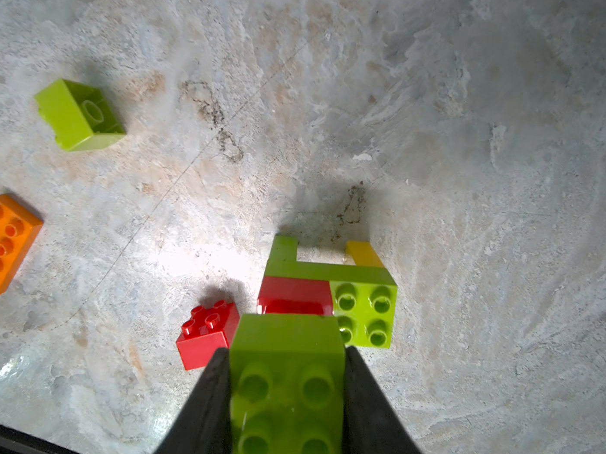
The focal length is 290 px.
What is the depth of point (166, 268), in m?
0.204
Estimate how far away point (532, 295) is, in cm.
20.4
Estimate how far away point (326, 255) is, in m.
0.200
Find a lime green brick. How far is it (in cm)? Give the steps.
Position in the image: (286, 350)
Edges: (231, 386), (342, 386)
Size in pixels = 342 - 231 = 111 px
Actual size ≈ 3.0 cm
Distance = focal length · actual size / size in pixels = 290 · 3.0 / 111 = 7.8 cm
